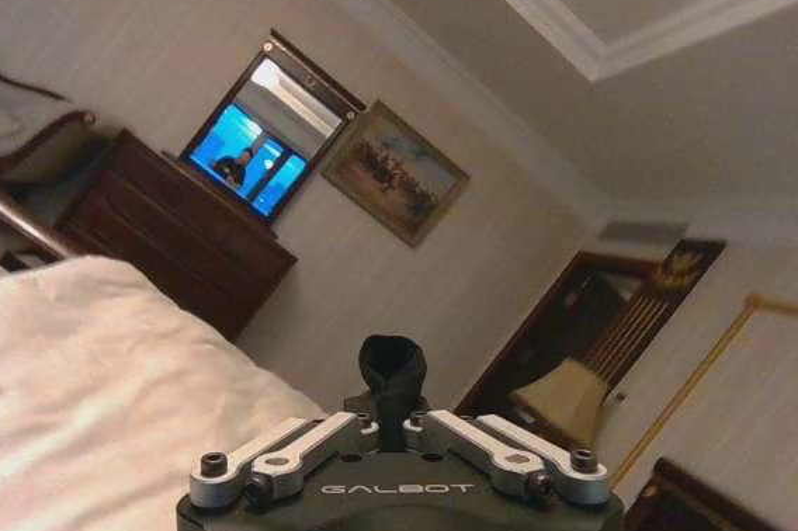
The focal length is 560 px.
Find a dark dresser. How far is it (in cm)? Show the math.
Location: (146, 211)
Opposite edges: (93, 178), (267, 296)
Size in pixels = √((267 − 93)² + (296 − 178)²) = 210 px
Physical size ≈ 109.6 cm
Depth = focal length × physical size ÷ size in pixels = 560 × 109.6 ÷ 210 = 292.3 cm
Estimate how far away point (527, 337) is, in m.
3.731
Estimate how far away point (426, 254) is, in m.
3.697
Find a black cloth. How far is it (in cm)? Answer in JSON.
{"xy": [228, 169], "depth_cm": 338.7}
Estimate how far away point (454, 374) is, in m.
3.841
